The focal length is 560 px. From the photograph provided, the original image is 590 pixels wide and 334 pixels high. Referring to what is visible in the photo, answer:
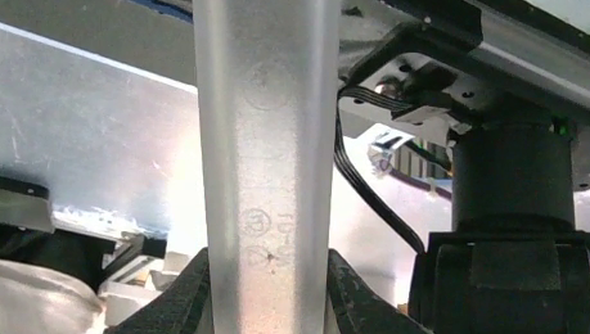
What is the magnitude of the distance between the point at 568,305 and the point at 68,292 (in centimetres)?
84.9

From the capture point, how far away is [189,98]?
342 millimetres

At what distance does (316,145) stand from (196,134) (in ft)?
0.984

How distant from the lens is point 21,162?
477mm

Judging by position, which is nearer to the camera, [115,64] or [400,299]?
[115,64]

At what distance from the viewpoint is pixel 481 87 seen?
288 millimetres

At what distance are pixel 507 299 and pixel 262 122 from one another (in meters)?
0.190

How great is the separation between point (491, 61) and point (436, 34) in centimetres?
3.7

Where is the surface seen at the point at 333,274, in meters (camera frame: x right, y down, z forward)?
(0.008, 0.023, 0.118)

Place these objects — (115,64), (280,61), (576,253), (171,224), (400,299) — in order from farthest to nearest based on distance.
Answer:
(400,299) > (171,224) > (115,64) > (576,253) > (280,61)

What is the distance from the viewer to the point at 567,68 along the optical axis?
0.292m

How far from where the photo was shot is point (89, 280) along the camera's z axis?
925 millimetres

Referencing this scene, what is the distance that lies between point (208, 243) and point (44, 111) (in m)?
0.313

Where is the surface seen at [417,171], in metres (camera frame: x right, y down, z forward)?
(0.087, 0.003, 0.403)

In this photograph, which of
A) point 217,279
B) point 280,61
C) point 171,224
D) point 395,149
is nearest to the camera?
point 280,61

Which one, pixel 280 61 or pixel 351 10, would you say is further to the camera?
pixel 351 10

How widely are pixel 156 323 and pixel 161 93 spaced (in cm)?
26.3

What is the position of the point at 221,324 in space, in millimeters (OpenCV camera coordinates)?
(-16, 33, 116)

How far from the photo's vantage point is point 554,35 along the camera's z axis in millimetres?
281

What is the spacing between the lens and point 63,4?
264mm

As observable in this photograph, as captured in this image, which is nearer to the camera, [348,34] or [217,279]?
[217,279]

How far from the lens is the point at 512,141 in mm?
293

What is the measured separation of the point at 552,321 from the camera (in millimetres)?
234
